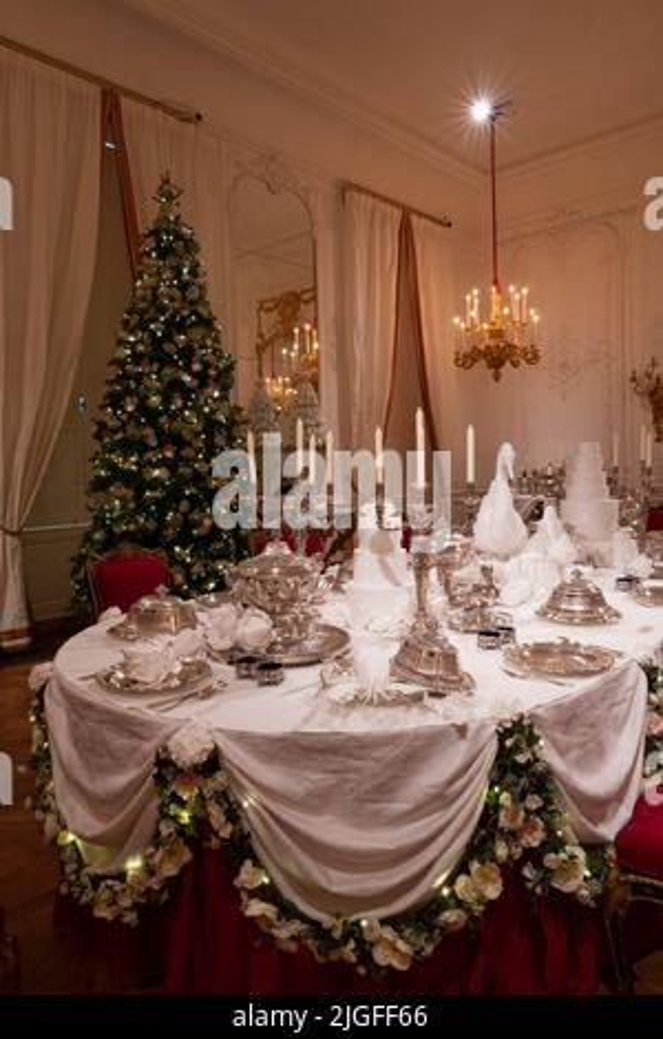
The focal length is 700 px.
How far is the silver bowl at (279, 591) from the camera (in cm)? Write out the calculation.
Edge pixels: (239, 562), (305, 636)
Real size ≈ 29.1 cm
Size in the image = √((305 − 239)² + (636 − 562)²) = 99 px
Depth = focal length × real size ÷ size in the image = 700 × 29.1 ÷ 99 = 205.8 cm
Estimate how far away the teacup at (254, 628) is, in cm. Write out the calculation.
Edge pixels: (253, 609), (253, 652)
Real size ≈ 11.7 cm
Size in the image = 652 − 609 = 43 px
Depth = focal length × real size ÷ size in the image = 700 × 11.7 ÷ 43 = 190.5 cm
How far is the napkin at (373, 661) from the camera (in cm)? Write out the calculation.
Edge pixels: (369, 633), (374, 697)
Real size ≈ 14.8 cm
Size in the image = √((374 − 369)² + (697 − 633)²) = 64 px
Depth = focal length × real size ÷ size in the image = 700 × 14.8 ÷ 64 = 161.9 cm
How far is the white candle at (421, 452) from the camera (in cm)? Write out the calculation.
Edge pixels: (419, 407), (421, 488)
Real size ≈ 19.5 cm
Size in the image = √((421 − 419)² + (488 − 407)²) = 81 px
Depth = focal length × real size ÷ size in the image = 700 × 19.5 ÷ 81 = 168.5 cm
